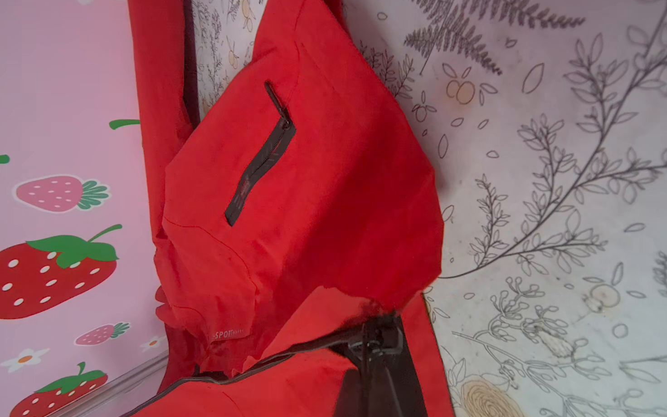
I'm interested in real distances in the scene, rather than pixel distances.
- Euclidean distance point (425, 387) to point (442, 25): 8 in
- Euclidean distance point (292, 199) to point (98, 164): 16 in
- Euclidean distance point (537, 54) to point (119, 207): 24 in
- point (119, 207) behind point (292, 199) (depth): 12 in
- point (84, 307) depth from viewpoint: 26 in
- range to point (537, 54): 4 in
